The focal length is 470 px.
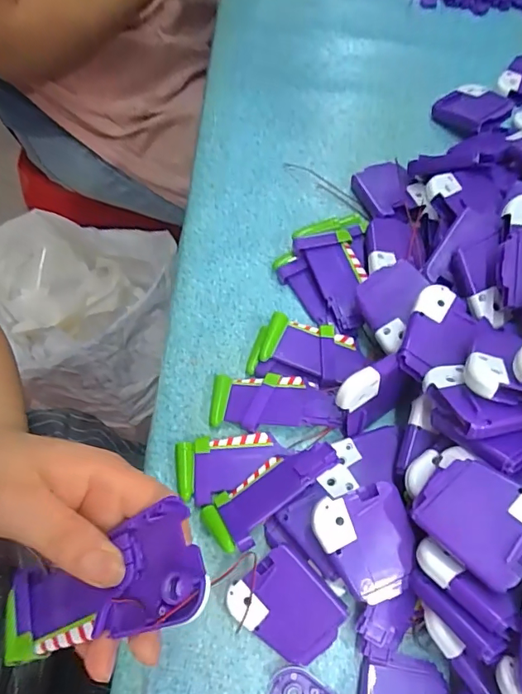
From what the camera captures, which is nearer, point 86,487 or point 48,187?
point 86,487

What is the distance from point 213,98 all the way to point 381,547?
454 millimetres

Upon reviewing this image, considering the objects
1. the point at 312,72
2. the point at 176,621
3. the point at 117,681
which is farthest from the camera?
the point at 312,72

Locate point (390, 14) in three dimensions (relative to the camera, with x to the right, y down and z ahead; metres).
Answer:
(0.134, -0.326, 0.554)

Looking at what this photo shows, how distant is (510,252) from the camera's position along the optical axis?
292 mm

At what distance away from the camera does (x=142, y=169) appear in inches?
29.37

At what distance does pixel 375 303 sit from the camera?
13.18 inches

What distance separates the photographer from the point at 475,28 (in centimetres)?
51.0

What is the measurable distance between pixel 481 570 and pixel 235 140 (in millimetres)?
418

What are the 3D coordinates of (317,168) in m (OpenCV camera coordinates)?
(0.051, -0.149, 0.452)

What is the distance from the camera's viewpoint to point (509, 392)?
0.241 m

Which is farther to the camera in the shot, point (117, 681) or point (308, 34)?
point (308, 34)

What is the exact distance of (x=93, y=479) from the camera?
0.211m

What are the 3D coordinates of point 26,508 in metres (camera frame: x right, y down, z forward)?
(-0.100, 0.070, 0.197)

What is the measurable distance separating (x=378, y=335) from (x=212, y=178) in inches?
8.71

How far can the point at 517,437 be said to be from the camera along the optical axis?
9.52 inches

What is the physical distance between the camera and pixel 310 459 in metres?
0.284

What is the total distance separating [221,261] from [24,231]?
0.643 metres

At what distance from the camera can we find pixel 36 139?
2.554ft

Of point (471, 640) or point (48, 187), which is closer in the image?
point (471, 640)

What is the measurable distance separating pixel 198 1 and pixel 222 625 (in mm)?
842

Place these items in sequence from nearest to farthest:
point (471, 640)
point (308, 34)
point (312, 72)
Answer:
point (471, 640), point (312, 72), point (308, 34)

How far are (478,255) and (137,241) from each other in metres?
0.653
